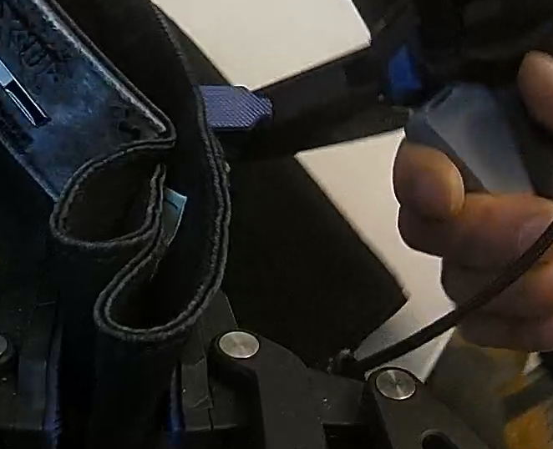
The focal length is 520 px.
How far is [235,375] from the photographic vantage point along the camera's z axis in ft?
0.261

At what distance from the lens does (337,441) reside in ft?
0.253

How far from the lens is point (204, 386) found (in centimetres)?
7.9

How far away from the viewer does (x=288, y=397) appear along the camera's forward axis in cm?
7.3

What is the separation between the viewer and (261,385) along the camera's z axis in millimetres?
75

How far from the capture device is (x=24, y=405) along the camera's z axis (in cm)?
6.7

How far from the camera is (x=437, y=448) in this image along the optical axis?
0.230 ft

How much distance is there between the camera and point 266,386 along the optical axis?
0.075m

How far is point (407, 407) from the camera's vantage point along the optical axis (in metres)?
0.074
